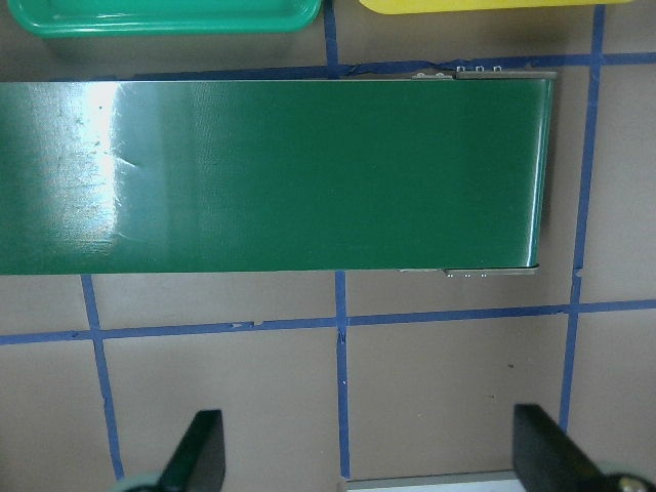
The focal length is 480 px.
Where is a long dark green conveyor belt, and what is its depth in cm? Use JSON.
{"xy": [268, 174], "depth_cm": 37.5}
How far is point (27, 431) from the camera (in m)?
0.503
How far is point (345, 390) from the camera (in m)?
0.502
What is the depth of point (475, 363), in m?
0.498
